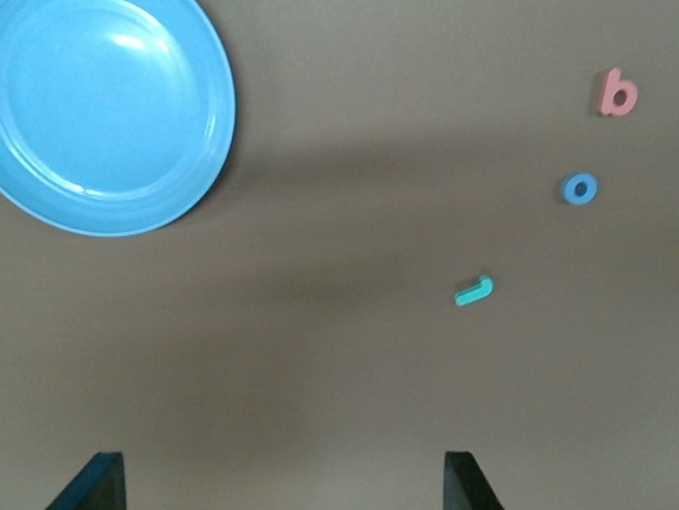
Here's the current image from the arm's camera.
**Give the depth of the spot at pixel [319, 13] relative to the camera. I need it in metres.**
0.376 m

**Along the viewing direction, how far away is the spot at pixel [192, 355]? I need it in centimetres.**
46.2 cm

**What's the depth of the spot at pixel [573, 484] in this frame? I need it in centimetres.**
53.4 cm

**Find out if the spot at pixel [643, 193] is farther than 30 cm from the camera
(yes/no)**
Yes

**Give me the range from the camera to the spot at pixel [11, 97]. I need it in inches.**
14.8 in

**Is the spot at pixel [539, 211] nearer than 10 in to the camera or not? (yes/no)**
No

